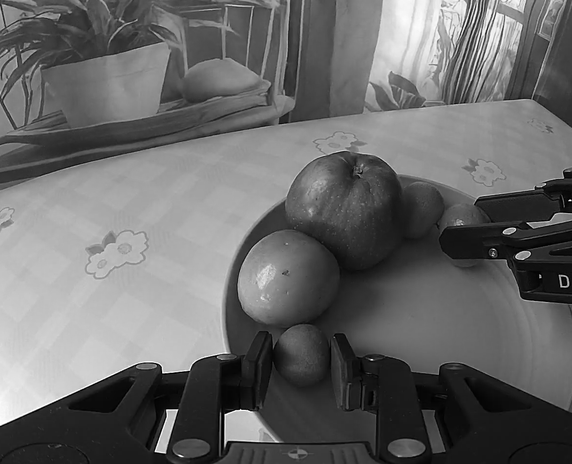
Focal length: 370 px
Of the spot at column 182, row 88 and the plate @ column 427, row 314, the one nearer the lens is the plate @ column 427, row 314.
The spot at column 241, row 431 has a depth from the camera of 5.9 inches.
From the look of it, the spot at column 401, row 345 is 7.0 inches from the camera.
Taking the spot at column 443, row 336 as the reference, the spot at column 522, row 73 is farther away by 13.2 inches.
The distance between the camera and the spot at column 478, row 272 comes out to 8.3 inches.
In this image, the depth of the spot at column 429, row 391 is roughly 3.4 inches.
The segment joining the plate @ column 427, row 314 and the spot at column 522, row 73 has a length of 23.1 inches.
